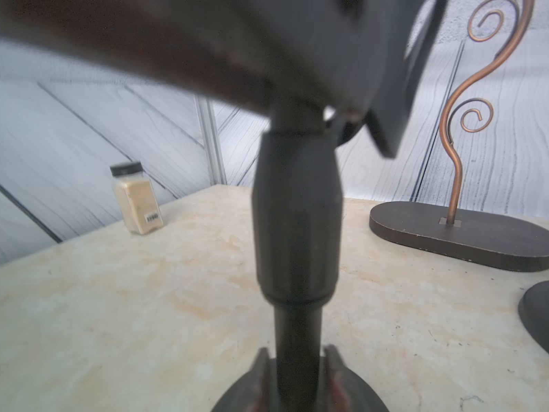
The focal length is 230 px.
Input: Tell me the along-axis distance from the gripper's tips to the base disc at (496, 241). In m, please.
Output: 0.173 m
Input: The base disc at (496, 241), left or right of the fingertips, and how much (m)?
Output: Right by 0.232 m
